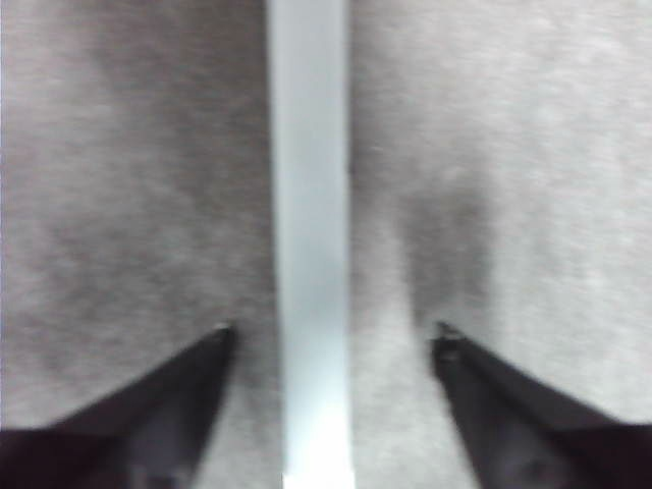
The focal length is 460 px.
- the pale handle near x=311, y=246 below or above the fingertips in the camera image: above
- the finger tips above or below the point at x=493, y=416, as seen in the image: above
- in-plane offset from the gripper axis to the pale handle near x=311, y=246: left 7 mm; up 27 mm
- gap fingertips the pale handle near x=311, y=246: 30 mm
